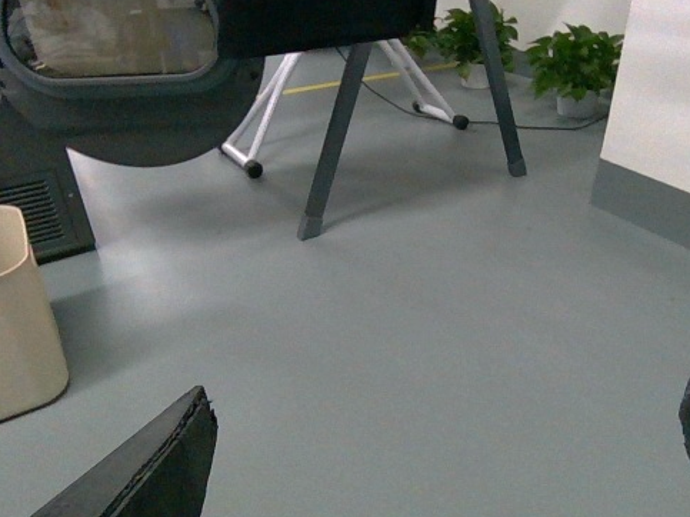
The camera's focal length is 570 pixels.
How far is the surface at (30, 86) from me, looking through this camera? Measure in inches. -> 40
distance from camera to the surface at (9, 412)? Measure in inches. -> 34
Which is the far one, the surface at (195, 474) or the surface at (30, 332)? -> surface at (30, 332)
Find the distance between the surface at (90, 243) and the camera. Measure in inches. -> 50
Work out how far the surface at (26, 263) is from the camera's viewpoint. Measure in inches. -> 33
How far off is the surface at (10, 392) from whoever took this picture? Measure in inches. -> 34
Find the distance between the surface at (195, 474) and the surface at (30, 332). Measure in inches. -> 35
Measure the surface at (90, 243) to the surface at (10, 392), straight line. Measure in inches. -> 18
